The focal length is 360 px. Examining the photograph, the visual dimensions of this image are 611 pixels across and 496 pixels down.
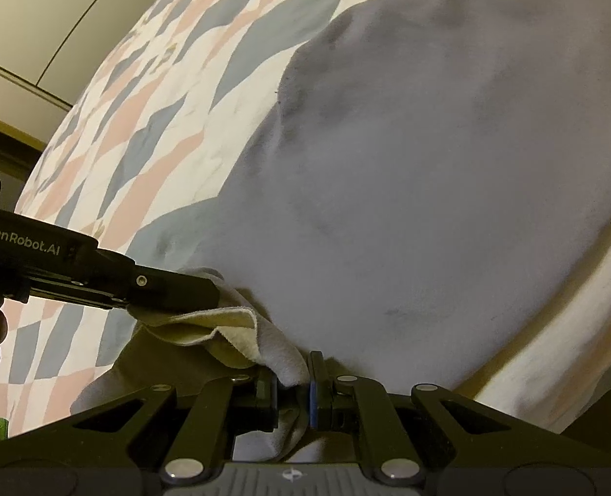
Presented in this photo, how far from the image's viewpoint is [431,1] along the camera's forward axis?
0.190 meters

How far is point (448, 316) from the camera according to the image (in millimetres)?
139

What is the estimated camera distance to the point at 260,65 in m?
0.321

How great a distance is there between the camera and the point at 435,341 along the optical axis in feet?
0.454

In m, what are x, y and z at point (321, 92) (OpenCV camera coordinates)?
(0.011, -0.100, 0.218)

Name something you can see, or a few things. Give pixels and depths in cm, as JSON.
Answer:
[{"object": "quilt", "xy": [160, 110], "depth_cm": 47.4}]

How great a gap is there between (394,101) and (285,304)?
0.130 m

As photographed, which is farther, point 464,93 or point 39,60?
point 39,60

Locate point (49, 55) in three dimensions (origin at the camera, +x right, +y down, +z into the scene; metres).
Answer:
(-1.487, -1.190, 1.529)

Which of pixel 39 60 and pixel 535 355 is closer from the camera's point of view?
pixel 535 355

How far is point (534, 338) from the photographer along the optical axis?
0.381 feet

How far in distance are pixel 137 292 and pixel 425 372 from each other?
0.429ft

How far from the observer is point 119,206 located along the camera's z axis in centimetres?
41.9

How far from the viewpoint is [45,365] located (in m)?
0.422

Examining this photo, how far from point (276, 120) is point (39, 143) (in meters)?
2.360

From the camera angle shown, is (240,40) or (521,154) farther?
(240,40)

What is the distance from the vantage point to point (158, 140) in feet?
1.396

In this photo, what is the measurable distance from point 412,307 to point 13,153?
3897 millimetres
